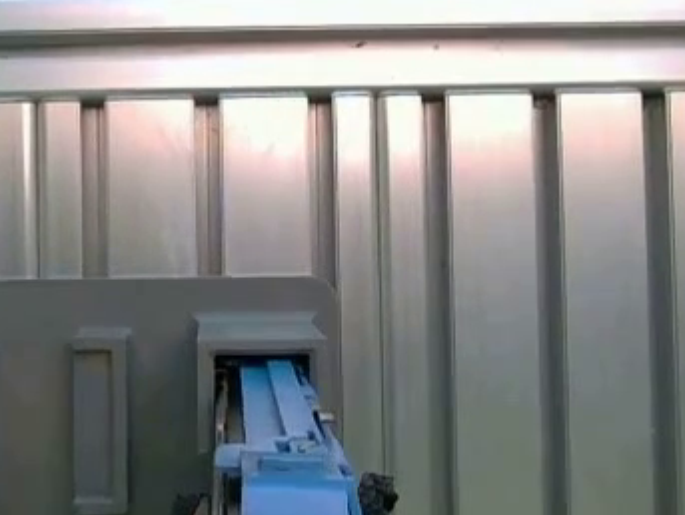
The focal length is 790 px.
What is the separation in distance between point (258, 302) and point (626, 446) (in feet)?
0.464

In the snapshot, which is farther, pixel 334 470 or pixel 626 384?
pixel 626 384

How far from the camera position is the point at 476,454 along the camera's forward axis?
0.961 ft

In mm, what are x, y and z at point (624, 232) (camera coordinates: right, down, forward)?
(99, -10, 297)

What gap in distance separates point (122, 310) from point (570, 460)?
166 mm

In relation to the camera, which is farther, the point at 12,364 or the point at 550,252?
the point at 550,252

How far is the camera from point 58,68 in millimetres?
260

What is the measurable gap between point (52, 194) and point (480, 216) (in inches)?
5.91

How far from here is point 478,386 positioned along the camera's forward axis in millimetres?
291

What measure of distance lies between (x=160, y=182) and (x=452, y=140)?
104 millimetres

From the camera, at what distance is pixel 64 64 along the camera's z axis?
260 millimetres

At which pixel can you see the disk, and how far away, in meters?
(288, 506), 0.121 meters

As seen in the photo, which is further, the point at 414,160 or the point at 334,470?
the point at 414,160

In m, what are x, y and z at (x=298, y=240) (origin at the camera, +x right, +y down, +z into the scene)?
(-0.016, -0.006, 0.277)

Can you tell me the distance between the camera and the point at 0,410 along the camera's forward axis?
10.06 inches

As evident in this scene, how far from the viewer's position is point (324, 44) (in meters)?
0.275

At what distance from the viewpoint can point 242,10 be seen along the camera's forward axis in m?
0.268

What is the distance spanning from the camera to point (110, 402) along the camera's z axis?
257 mm
